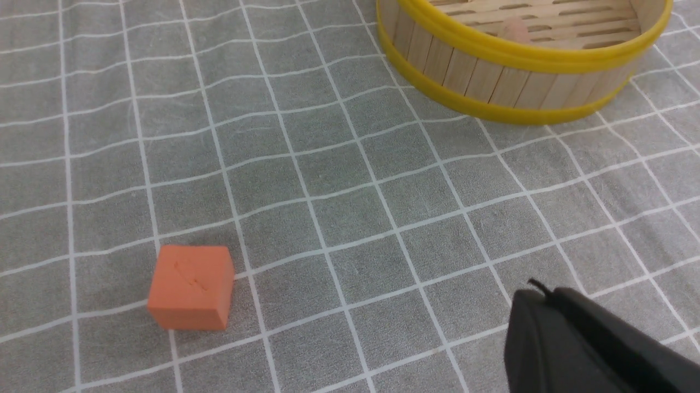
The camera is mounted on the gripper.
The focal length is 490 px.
Query: Work out how far the white-gridged grey tablecloth at column 328, row 218 is from the camera's viewpoint. Reply in plain English.
Result: Close to 12.6 in.
Query: Work out how far the orange cube at column 192, row 286 is from the camera's viewpoint. Reply in plain English.
Result: Close to 10.0 in.
Query: Work out how far the point at column 460, row 202 is from the camera's viewpoint. Reply in plain English.
Result: Close to 13.1 in.
Query: Work out how far the point at column 674, row 232 is from the camera's viewpoint. Reply in plain English.
Result: Close to 13.2 in.
Query: Work out how far the point at column 334, row 225 is from the camera's viewpoint. Reply in plain English.
Result: Close to 12.5 in.
Query: Work out how far the point at column 244, row 229 is from the camera's viewpoint. Reply in plain English.
Result: Close to 12.2 in.
Query: How far is the point at column 454, row 206 from where the picture was taken? Reply in plain English.
Result: That's 13.0 in.
Query: Estimate depth: the point at column 404, row 43. Reply in plain English.
Result: I'd estimate 14.8 in.
